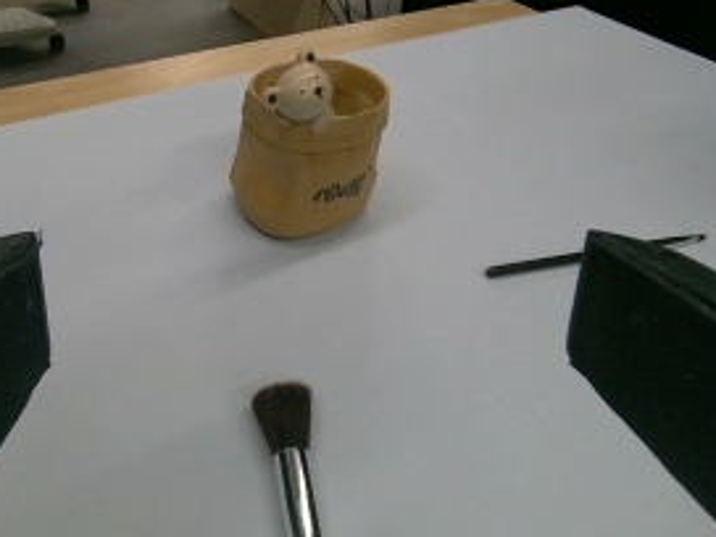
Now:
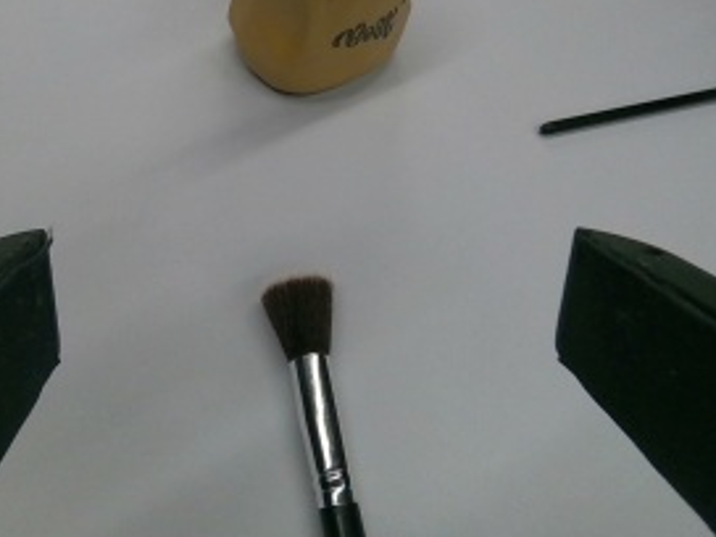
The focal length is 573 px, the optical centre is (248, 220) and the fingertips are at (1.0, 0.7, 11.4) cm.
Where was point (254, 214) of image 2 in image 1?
[246, 333]
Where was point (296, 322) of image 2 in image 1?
[280, 421]
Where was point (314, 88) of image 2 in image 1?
[299, 234]
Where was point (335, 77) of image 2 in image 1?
[317, 226]
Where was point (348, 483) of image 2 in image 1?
out of view
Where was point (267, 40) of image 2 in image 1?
[260, 195]
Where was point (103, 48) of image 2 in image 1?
[124, 198]
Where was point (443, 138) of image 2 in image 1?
[407, 277]
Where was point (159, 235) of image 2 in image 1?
[163, 347]
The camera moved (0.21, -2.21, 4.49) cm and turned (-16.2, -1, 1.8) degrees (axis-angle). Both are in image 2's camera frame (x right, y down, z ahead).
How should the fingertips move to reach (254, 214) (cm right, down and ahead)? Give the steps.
Same point in image 1: (246, 333)
Lens distortion: small
Corrected for the turn = (246, 333) rotated by (16.2, 1, -1.8) degrees = (257, 169)
Disparity in y = 169 − 214 = -45 px
Pixels from centre = 169 − 220 = -51 px
Depth = (focal length × move down − pixels from centre × move ahead) ÷ disparity = (573 × (-2.21) − (-51) × 4.49) ÷ (-45) = (-1266.33 − (-228.99)) ÷ (-45) = -1037.34 ÷ (-45) = 23.1 cm
Right of the camera = (x − centre x) × depth ÷ focal length = (254 − 248) × 23.1 ÷ 573 = 0.2 cm
Down from the camera = (y − centre y) × depth ÷ focal length = (214 − 220) × 23.1 ÷ 573 = -0.2 cm
From the fingertips = (right, down, depth) − fingertips = (0.2, -0.2, 23.1) − (1.0, 0.7, 11.4) = (-0.8, -0.9, 11.7) cm
Would closing now pinch that exact spot? no
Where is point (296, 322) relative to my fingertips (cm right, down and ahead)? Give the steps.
Same point in image 1: (280, 421)
Lens distortion: small
Corrected for the turn = (280, 421) rotated by (16.2, 1, -1.8) degrees = (292, 250)
Disparity in y = 250 − 322 = -72 px
Pixels from centre = 250 − 220 = 30 px
Depth = (focal length × move down − pixels from centre × move ahead) ÷ disparity = (573 × (-2.21) − 30 × 4.49) ÷ (-72) = (-1266.33 − 134.7) ÷ (-72) = -1401.03 ÷ (-72) = 19.5 cm
Right of the camera = (x − centre x) × depth ÷ focal length = (296 − 248) × 19.5 ÷ 573 = 1.6 cm
Down from the camera = (y − centre y) × depth ÷ focal length = (322 − 220) × 19.5 ÷ 573 = 3.5 cm
From the fingertips = (right, down, depth) − fingertips = (1.6, 3.5, 19.5) − (1.0, 0.7, 11.4) = (0.6, 2.8, 8.1) cm
Would closing now pinch that exact spot? no
